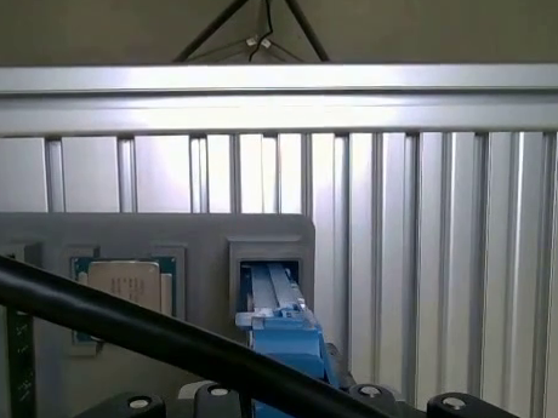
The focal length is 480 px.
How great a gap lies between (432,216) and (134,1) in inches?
38.85

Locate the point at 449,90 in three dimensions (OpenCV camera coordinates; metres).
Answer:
(0.096, -0.067, 0.279)

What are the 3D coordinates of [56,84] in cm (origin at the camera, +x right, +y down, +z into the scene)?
(-12.0, -6.7, 25.2)

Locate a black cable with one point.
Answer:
[102,320]

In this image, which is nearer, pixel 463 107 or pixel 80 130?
pixel 80 130

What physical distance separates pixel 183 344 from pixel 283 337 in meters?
0.04

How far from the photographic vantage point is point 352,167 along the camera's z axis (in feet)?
0.90

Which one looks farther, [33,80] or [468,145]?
[468,145]

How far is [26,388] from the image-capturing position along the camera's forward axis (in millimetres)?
245

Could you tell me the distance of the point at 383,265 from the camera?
277 millimetres

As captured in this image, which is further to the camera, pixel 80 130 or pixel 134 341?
pixel 80 130

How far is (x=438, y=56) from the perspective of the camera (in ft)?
3.75

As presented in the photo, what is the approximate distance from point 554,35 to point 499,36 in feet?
0.44

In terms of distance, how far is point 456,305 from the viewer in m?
0.28

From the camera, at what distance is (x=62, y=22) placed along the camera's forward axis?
1033mm

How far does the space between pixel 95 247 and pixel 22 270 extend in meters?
0.18

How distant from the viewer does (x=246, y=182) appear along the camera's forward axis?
0.27 m

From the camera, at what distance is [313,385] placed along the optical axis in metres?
0.09
